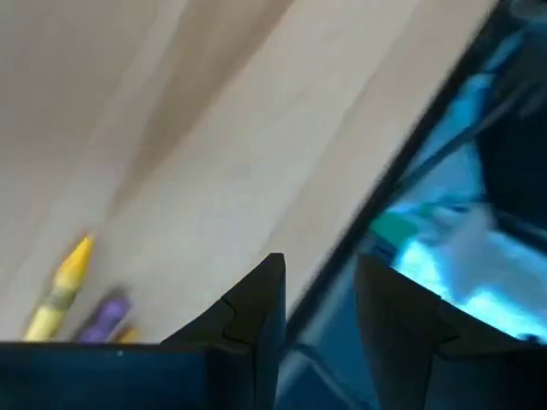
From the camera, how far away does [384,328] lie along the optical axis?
78mm

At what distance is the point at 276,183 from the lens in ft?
0.51

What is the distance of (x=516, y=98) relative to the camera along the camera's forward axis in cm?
18.8

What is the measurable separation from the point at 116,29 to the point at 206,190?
60 mm

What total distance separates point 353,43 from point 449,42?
0.219 ft

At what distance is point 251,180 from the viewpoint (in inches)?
5.83

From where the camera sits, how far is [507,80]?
0.19m

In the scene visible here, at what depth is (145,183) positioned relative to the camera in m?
0.12

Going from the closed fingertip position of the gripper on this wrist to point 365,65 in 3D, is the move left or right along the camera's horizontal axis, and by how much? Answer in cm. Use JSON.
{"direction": "right", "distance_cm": 2.4}

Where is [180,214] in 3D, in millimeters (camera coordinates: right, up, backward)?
(-34, -4, -136)

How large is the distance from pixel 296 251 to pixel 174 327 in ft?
0.22

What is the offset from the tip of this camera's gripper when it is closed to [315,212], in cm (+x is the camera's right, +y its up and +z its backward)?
(0.6, 1.6, -7.3)

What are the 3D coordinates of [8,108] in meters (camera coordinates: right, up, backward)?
(-0.065, 0.023, -0.092)

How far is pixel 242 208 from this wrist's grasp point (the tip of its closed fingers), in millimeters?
55

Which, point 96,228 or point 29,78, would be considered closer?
point 29,78

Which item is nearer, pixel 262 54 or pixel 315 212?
pixel 262 54

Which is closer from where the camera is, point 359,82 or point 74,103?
point 74,103

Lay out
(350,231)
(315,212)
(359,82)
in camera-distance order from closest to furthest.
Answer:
(359,82) → (315,212) → (350,231)

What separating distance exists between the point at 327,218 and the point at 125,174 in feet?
0.34

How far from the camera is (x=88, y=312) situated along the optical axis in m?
0.13

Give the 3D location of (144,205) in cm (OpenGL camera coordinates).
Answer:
(-4.3, 0.0, -12.6)

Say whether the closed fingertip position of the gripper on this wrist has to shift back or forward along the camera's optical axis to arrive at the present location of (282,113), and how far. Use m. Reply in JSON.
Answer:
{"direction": "forward", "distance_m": 0.032}

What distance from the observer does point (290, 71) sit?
133mm

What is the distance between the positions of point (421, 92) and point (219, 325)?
0.17 metres

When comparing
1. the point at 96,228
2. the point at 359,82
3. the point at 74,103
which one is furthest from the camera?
the point at 359,82

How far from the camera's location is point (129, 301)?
0.466 feet

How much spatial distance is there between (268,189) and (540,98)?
0.493ft
